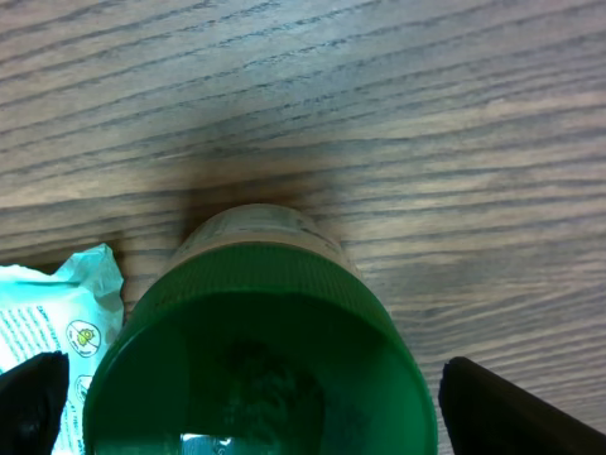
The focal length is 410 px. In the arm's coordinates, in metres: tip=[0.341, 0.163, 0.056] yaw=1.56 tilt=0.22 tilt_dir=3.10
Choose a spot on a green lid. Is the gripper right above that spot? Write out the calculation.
Green lid: at (258, 364)
Going straight down, the gripper lands at: (255, 376)
Gap right in the image ≈ 0.001 m
Gap up in the image ≈ 0.018 m
Image right, in the arm's axes = (cos(yaw), sin(yaw)) = (cos(1.56), sin(1.56)) = (0.011, 1.000)
Image up, in the arm's axes = (-sin(yaw), cos(yaw)) = (-1.000, 0.011)
Move = gap right × image right + gap up × image up = 0.001 × (0.011, 1.000) + 0.018 × (-1.000, 0.011) = (-0.018, 0.001) m
Target = tip + move = (0.341, 0.163) + (-0.018, 0.001) = (0.323, 0.164) m
Length of the move = √((-0.018)² + 0.001²) = 0.018 m
Lined up (within 0.02 m)? 0.018 < 0.02, so yes
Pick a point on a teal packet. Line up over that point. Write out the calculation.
Teal packet: at (0, 315)
Going straight down, the gripper lands at: (255, 376)
Gap right in the image ≈ -0.081 m
Gap up in the image ≈ -0.001 m
Image right, in the arm's axes = (cos(yaw), sin(yaw)) = (cos(1.56), sin(1.56)) = (0.011, 1.000)
Image up, in the arm's axes = (-sin(yaw), cos(yaw)) = (-1.000, 0.011)
Move = gap right × image right + gap up × image up = -0.081 × (0.011, 1.000) + (-0.001) × (-1.000, 0.011) = (0.000, -0.081) m
Target = tip + move = (0.341, 0.163) + (0.000, -0.081) = (0.341, 0.082) m
Length of the move = √(0.000² + (-0.081)²) = 0.081 m
Already lined up (within 0.02 m)? 0.081 ≥ 0.02, so no
